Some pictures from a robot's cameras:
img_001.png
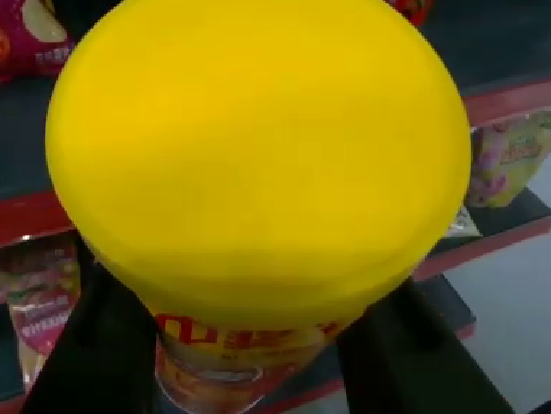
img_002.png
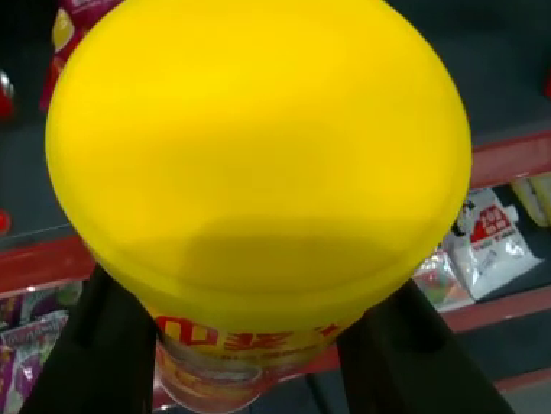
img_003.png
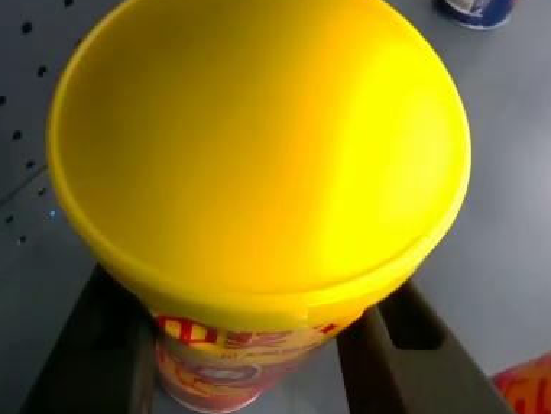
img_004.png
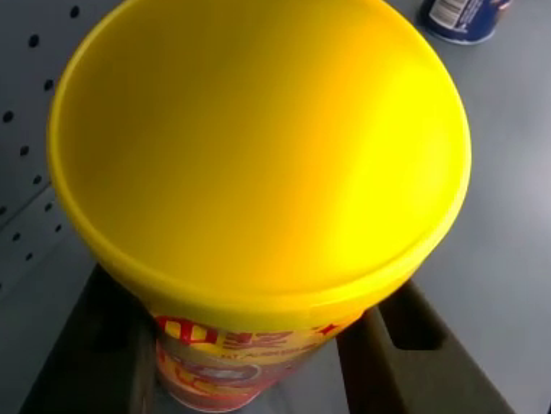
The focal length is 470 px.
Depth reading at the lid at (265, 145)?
Roughly 2.6 inches.

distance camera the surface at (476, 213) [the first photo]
Approximately 41.9 inches.

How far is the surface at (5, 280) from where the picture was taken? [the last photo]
Its depth is about 10.0 inches.

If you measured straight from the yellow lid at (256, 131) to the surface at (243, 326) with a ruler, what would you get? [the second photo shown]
1.1 inches

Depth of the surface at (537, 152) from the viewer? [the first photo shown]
Its depth is about 40.1 inches.

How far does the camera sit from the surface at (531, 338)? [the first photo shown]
Maybe 60.5 inches.

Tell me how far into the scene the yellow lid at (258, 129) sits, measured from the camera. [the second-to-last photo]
Around 2.7 inches.

